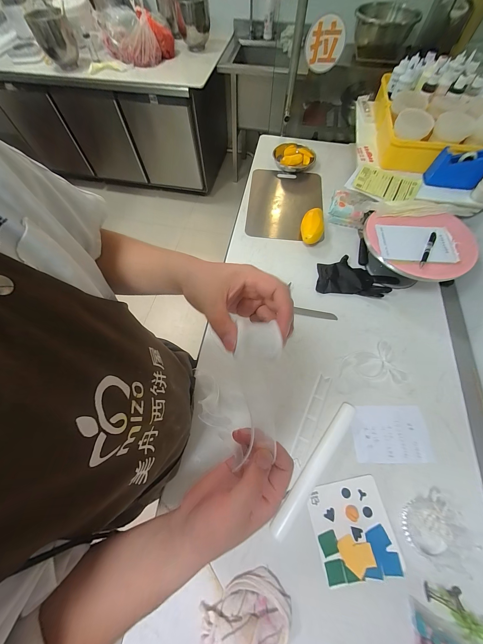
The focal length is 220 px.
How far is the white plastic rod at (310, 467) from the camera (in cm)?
52.2
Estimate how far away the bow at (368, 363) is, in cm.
61.1
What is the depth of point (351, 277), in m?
0.716
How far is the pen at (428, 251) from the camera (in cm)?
60.1
